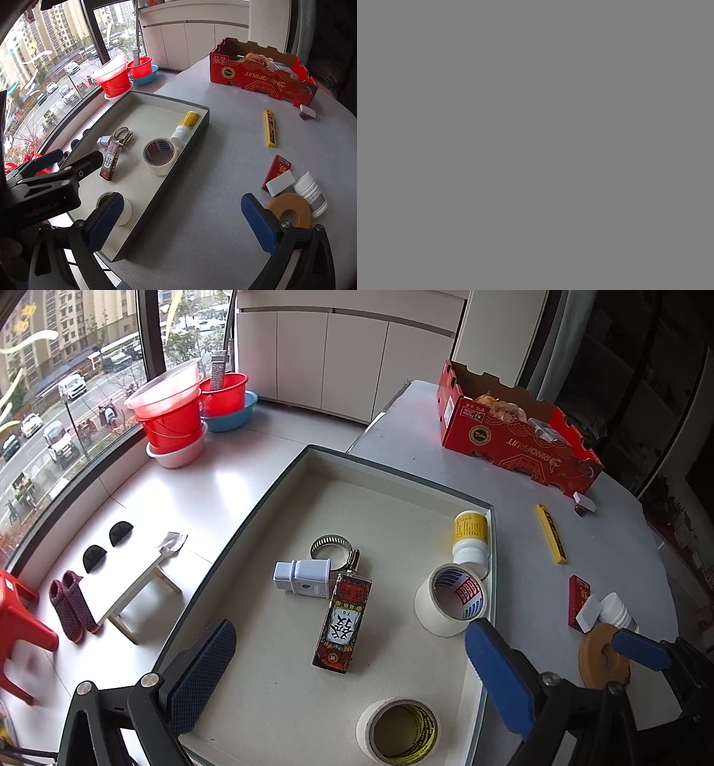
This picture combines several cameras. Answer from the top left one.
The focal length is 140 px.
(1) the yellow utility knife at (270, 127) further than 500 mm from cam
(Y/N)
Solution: N
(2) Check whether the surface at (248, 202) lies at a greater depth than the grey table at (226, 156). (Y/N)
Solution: N
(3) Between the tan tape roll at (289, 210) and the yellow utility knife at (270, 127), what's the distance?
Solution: Estimated: 159 mm.
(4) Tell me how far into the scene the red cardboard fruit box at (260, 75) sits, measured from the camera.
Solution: Around 267 mm.
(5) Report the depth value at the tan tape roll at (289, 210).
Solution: The depth is 136 mm.
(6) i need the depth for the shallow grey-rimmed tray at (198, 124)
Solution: The camera is 219 mm from the shallow grey-rimmed tray at (198, 124).
